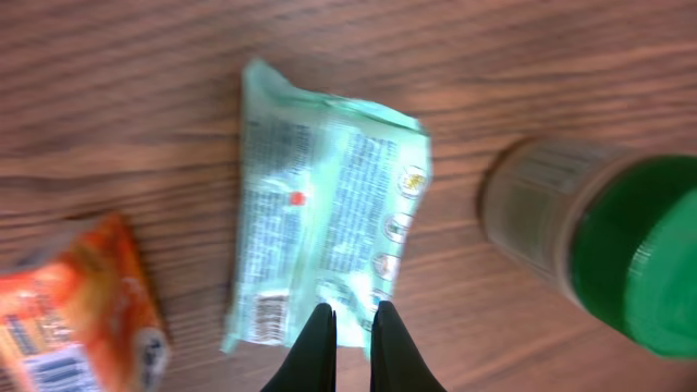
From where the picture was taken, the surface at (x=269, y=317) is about 15.4cm away.
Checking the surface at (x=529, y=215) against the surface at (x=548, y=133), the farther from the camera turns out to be the surface at (x=548, y=133).
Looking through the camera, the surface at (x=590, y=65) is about 17.5cm away.
